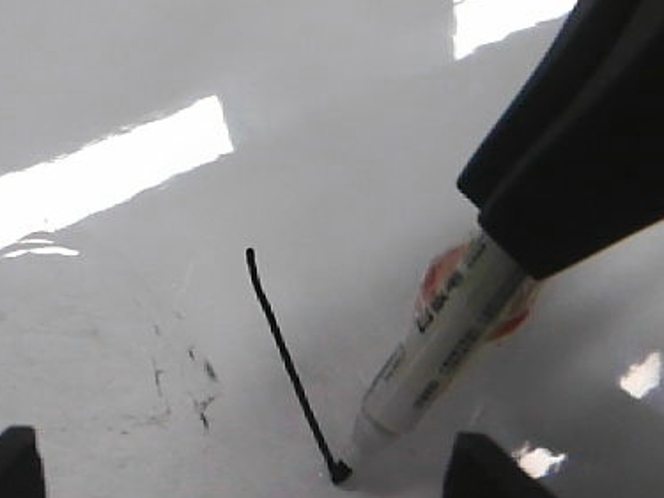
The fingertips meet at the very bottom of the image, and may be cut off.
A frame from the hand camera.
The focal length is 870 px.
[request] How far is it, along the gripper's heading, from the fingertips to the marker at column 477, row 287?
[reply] About 96 millimetres
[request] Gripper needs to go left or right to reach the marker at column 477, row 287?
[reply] Right
